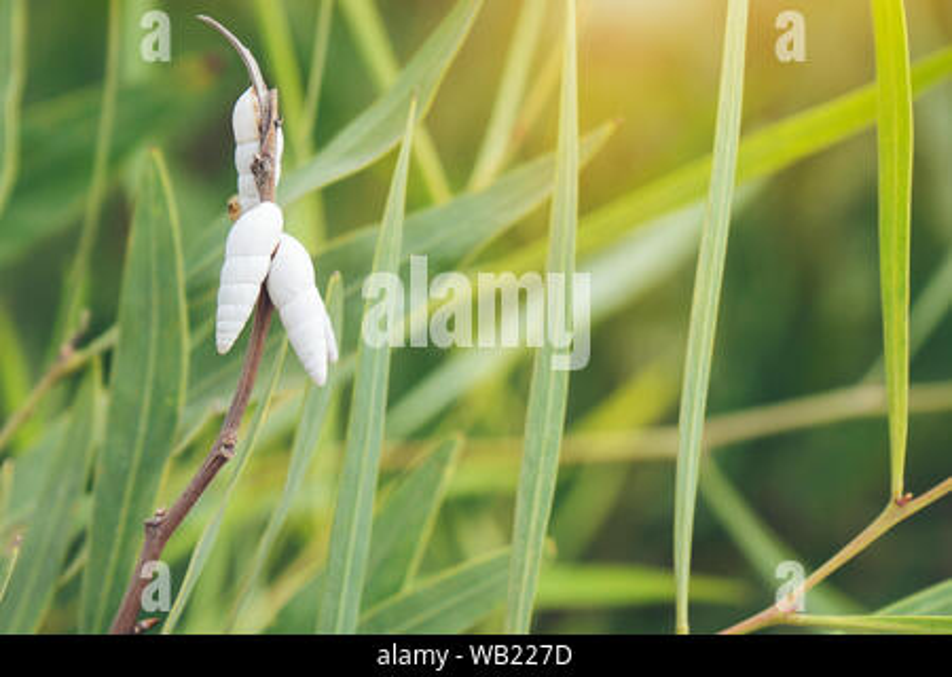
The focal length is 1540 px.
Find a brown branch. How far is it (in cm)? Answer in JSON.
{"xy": [242, 390], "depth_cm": 24.6}
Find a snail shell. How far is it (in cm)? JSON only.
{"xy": [301, 307], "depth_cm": 24.6}
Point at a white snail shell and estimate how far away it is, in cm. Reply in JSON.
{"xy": [246, 269], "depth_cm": 24.3}
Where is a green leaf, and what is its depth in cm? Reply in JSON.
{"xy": [364, 434], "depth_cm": 27.6}
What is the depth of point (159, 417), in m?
0.325
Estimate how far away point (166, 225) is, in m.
0.320
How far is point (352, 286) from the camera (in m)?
0.334
